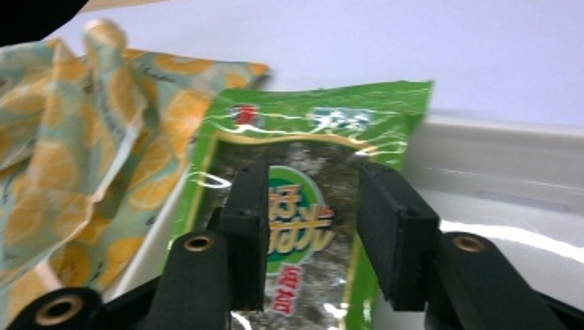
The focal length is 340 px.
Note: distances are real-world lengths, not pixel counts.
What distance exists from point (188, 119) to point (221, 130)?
5.9 cm

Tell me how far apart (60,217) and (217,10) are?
0.257 m

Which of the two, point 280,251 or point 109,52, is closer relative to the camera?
point 280,251

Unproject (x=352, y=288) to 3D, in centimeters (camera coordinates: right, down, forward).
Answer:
(2.4, 4.8, 13.4)

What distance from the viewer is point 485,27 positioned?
0.222 m

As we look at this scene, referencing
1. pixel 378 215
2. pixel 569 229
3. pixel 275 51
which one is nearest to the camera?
pixel 378 215

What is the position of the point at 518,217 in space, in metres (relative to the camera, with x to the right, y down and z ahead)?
(0.101, 0.023, 0.154)

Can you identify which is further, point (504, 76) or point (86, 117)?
point (86, 117)

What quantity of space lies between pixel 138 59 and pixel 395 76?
18.3 cm

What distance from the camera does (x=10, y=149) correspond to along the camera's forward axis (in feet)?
0.970

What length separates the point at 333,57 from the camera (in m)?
0.255

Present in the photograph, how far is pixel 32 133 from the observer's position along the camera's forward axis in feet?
0.939

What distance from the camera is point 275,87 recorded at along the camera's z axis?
0.852ft

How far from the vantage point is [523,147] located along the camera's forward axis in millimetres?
143

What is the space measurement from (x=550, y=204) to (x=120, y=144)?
0.232m

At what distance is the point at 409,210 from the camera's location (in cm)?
7.5

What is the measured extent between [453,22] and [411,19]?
30 mm

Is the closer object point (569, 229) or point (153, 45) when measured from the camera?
point (569, 229)

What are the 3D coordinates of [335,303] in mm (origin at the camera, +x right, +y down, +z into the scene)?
(17, 54, 133)

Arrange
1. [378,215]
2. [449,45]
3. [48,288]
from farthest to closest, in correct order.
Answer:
[449,45] > [48,288] > [378,215]

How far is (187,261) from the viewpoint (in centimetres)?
6.4

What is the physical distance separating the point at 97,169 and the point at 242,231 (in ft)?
0.620

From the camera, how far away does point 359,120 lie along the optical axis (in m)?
0.158
